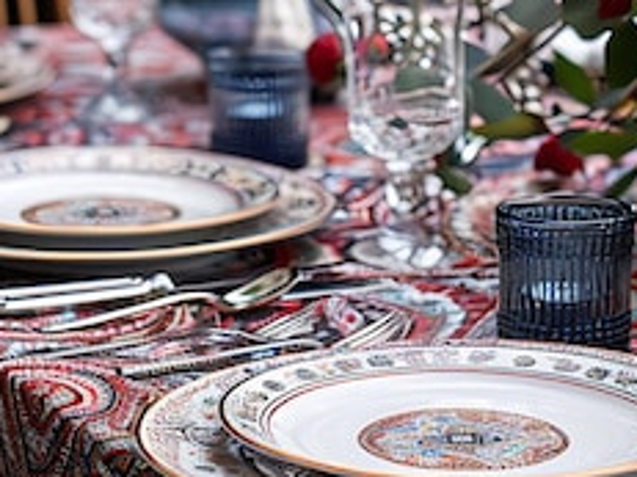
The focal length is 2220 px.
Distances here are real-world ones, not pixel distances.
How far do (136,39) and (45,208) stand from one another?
0.60 m

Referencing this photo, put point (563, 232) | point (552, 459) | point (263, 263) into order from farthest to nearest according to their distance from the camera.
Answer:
point (263, 263) → point (563, 232) → point (552, 459)

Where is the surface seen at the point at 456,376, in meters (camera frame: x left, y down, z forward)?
(-0.07, 0.07, 1.11)

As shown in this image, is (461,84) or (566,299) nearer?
(566,299)

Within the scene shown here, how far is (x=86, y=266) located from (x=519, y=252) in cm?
31

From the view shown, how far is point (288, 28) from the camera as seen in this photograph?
6.24 feet

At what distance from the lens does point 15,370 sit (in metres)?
1.22

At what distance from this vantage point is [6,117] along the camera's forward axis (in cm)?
188

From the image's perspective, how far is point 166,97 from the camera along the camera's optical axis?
77.2 inches

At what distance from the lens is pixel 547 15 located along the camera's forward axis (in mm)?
1568

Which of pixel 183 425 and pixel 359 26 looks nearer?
pixel 183 425

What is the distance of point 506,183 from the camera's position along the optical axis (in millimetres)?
1649

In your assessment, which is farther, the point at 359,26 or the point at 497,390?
the point at 359,26

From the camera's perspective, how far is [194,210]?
1.50 m

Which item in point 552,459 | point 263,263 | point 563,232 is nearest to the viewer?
point 552,459

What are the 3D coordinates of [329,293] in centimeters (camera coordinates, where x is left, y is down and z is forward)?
(-1, 3, 135)

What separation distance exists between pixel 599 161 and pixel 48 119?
0.47 m

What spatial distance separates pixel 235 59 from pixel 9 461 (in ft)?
1.97

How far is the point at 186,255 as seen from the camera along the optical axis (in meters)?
1.39

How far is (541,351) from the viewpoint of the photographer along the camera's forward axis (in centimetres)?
113

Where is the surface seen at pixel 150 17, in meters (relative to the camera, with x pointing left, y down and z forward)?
(0.14, -0.19, 1.92)

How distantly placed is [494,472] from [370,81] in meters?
0.51

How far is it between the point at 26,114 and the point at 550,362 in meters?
0.88
